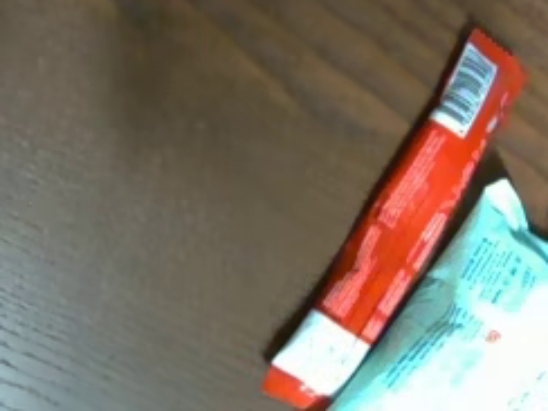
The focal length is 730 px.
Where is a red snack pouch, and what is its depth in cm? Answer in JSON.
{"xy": [380, 263], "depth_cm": 26.9}
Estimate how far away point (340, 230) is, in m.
0.275
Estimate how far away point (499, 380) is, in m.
0.262
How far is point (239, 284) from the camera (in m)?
0.268
